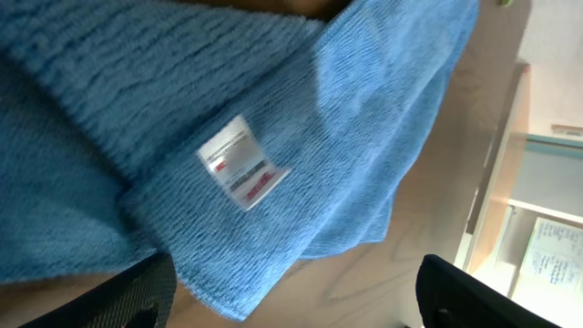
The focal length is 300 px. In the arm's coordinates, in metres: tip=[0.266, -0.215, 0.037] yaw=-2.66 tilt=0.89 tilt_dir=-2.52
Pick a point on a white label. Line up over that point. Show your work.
White label: at (248, 176)
Spot straight below the gripper: (235, 237)
Error right in the picture ≈ 0.009 m
Error up in the picture ≈ 0.021 m
Picture right, in the arm's axes = (cos(yaw), sin(yaw)) = (cos(-2.66), sin(-2.66)) = (-0.886, -0.463)
Picture up, in the arm's axes = (-sin(yaw), cos(yaw)) = (0.463, -0.886)
Move = error right · picture right + error up · picture up = 0.009 · (-0.886, -0.463) + 0.021 · (0.463, -0.886) = (0.002, -0.023) m
New position = tip + move = (0.266, -0.215) + (0.002, -0.023) = (0.268, -0.238) m
Length of the move = √(0.002² + (-0.023)²) = 0.023 m
Already lined up (within 0.02 m)? 0.023 ≥ 0.02, so no
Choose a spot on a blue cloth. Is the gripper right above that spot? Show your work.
Blue cloth: at (132, 74)
Spot straight below the gripper: (235, 237)
Error right in the picture ≈ -0.024 m
Error up in the picture ≈ 0.059 m
Picture right, in the arm's axes = (cos(yaw), sin(yaw)) = (cos(-2.66), sin(-2.66)) = (-0.886, -0.463)
Picture up, in the arm's axes = (-sin(yaw), cos(yaw)) = (0.463, -0.886)
Move = error right · picture right + error up · picture up = -0.024 · (-0.886, -0.463) + 0.059 · (0.463, -0.886) = (0.049, -0.041) m
New position = tip + move = (0.266, -0.215) + (0.049, -0.041) = (0.315, -0.256) m
Length of the move = √(0.049² + (-0.041)²) = 0.064 m
Lined up (within 0.02 m)? 0.064 ≥ 0.02, so no
